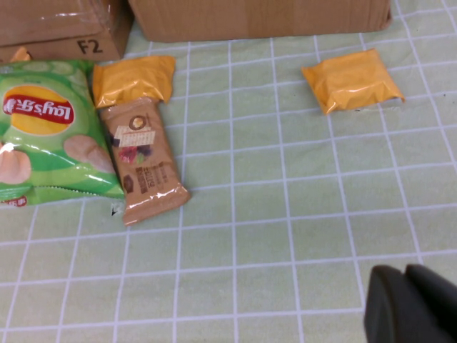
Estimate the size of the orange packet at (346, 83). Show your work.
Actual span: about 7.3 cm
Opposite edges: (312, 91), (389, 74)
Span in pixels = sqrt((389 - 312)^2 + (91 - 74)^2) = 79 px
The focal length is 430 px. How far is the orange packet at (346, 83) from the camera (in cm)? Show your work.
Depth = focal length * actual span / span in pixels = 430 * 7.3 / 79 = 39.7 cm
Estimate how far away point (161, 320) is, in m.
0.34
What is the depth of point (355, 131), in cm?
41.1
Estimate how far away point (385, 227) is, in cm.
35.6
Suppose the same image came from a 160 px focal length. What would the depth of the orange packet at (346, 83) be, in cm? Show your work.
Depth = focal length * actual span / span in pixels = 160 * 7.3 / 79 = 14.8 cm
